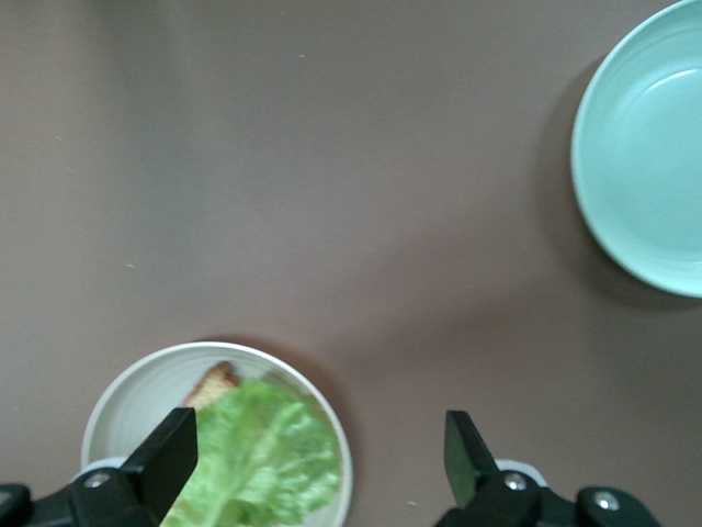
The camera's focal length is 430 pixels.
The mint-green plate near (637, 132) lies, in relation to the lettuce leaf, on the right side of it in the image.
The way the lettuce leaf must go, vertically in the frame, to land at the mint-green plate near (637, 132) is up.
